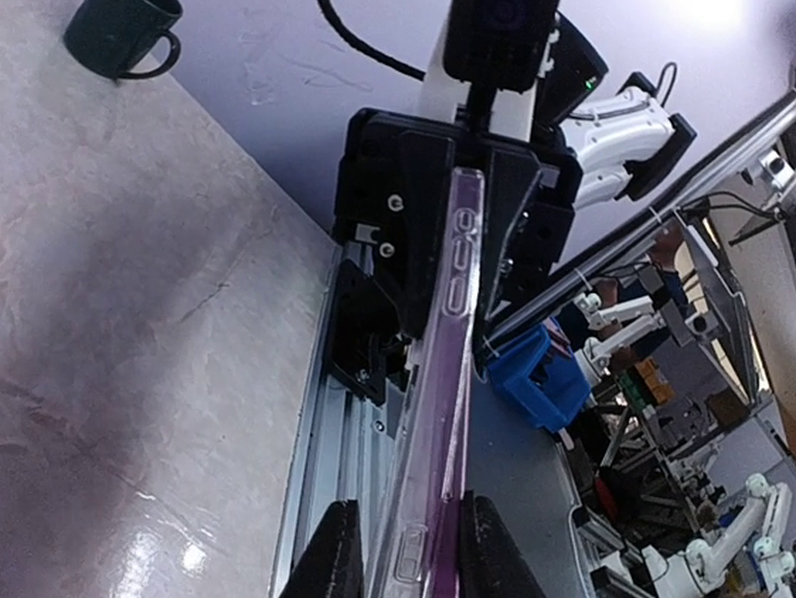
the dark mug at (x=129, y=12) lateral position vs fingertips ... left: 23.0 cm
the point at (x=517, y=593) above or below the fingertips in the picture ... below
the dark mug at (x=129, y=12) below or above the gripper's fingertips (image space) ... above
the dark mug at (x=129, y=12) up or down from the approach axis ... up
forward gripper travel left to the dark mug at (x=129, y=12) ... 34.7 cm
